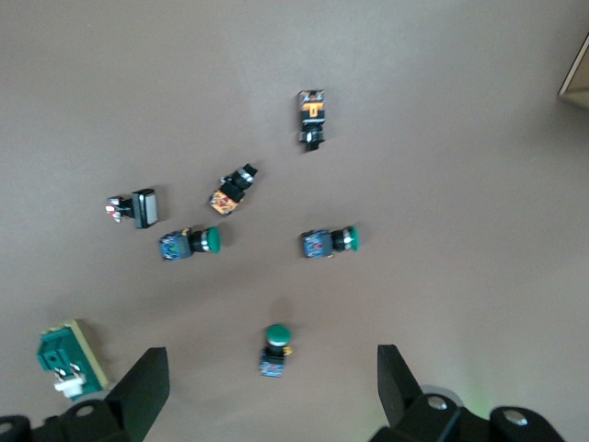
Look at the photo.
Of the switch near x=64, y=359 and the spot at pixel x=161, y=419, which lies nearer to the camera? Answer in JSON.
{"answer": "switch near x=64, y=359"}
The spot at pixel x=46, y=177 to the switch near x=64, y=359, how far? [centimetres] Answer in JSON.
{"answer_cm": 25.8}
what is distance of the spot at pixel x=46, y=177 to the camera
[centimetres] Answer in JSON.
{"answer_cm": 48.3}
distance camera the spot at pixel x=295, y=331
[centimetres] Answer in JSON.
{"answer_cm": 57.4}
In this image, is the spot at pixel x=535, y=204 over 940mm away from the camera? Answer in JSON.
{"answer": false}
